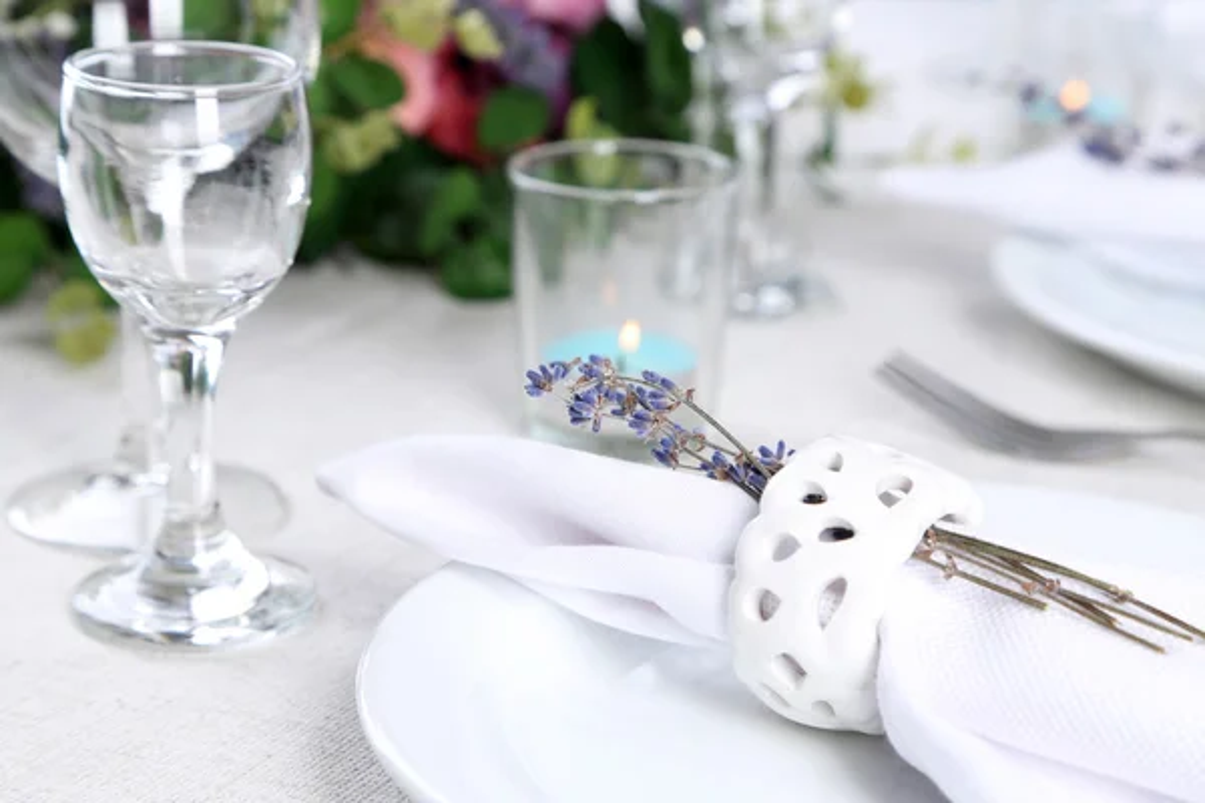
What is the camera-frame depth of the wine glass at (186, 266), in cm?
61.6
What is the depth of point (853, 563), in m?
0.550
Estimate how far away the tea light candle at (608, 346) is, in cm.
78.6
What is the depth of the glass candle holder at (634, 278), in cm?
78.3
